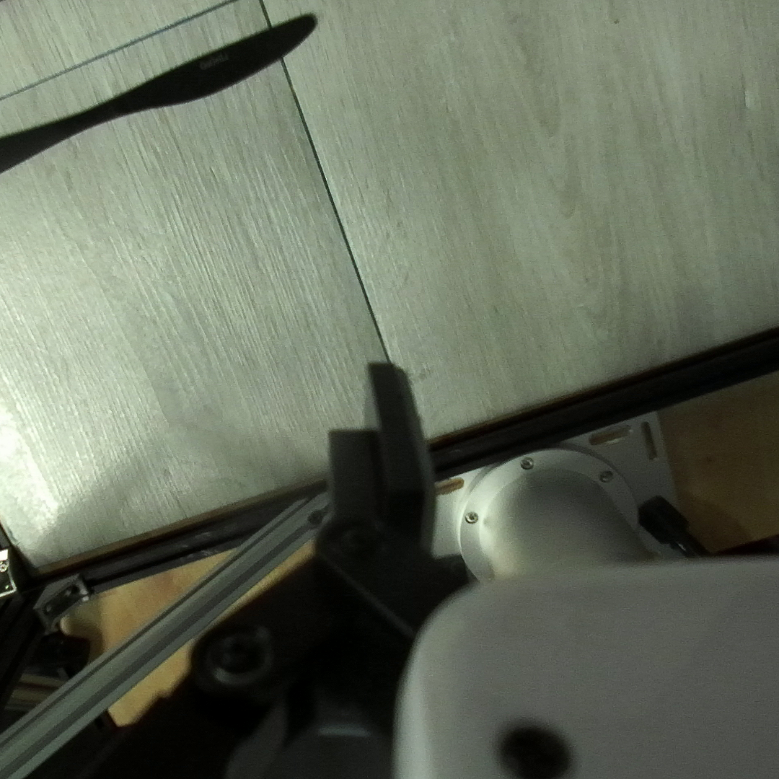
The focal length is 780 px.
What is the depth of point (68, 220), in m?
0.497
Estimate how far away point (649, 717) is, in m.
0.069
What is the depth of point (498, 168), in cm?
48.0
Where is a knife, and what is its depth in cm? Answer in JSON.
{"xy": [230, 63], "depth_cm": 46.2}
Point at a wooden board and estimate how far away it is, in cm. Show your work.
Pixel: (120, 293)
Endpoints: (35, 88), (212, 509)
Size in the image = sqrt((212 - 35)**2 + (509 - 88)**2) = 457 px
True size ~ 30.2 cm
Distance = focal length * true size / size in the image = 780 * 30.2 / 457 = 51.5 cm
